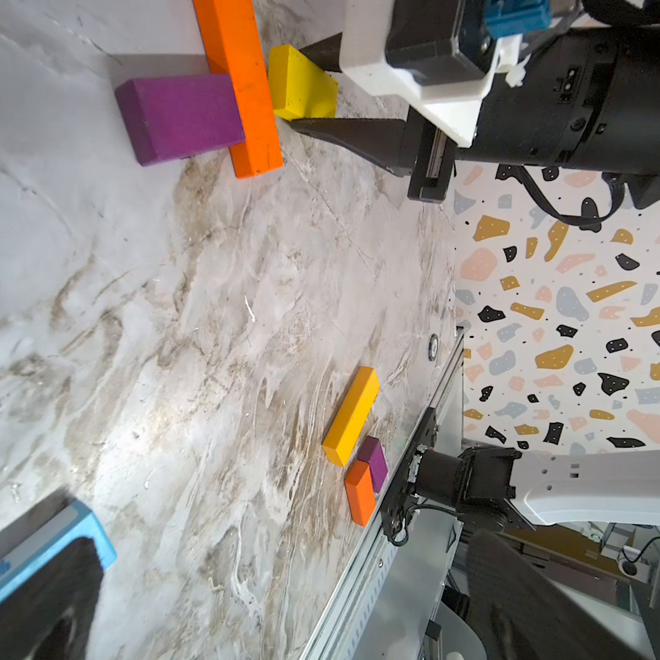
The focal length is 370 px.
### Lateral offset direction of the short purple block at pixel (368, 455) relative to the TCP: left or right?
right

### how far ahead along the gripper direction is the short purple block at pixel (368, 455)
233 mm

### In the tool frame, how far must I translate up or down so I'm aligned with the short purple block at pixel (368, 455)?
down by 185 mm

